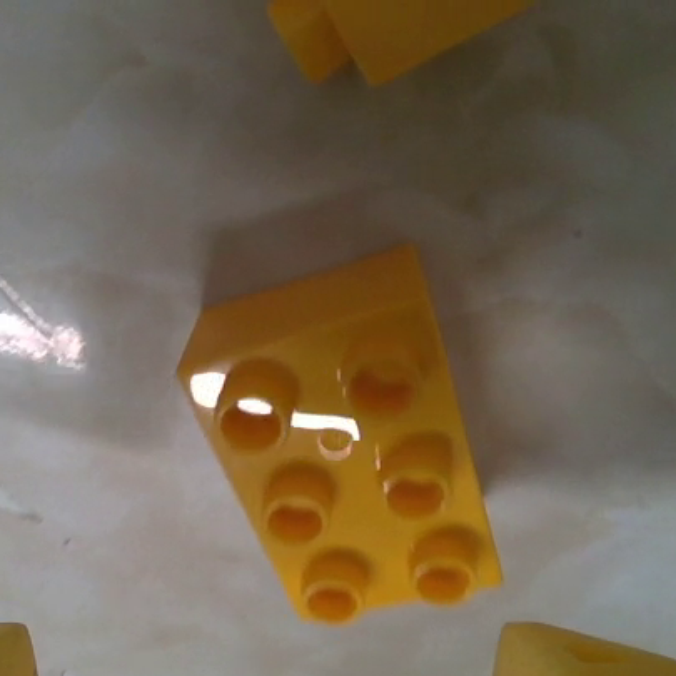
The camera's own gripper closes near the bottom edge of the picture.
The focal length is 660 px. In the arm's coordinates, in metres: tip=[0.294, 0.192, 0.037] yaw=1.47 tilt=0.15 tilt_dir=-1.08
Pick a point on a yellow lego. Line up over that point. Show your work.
Yellow lego: at (344, 443)
Where the gripper would land: (272, 605)
Gap right in the image ≈ 0.009 m
Gap up in the image ≈ 0.032 m
Image right, in the arm's axes = (cos(yaw), sin(yaw)) = (cos(1.47), sin(1.47)) = (0.101, 0.995)
Image up, in the arm's axes = (-sin(yaw), cos(yaw)) = (-0.995, 0.101)
Move = gap right * image right + gap up * image up = 0.009 * (0.101, 0.995) + 0.032 * (-0.995, 0.101) = (-0.031, 0.012) m
New position = tip + move = (0.294, 0.192) + (-0.031, 0.012) = (0.263, 0.204) m
Distance to move = sqrt((-0.031)^2 + 0.012^2) = 0.033 m
Already lined up (within 0.02 m)? 0.033 >= 0.02, so no
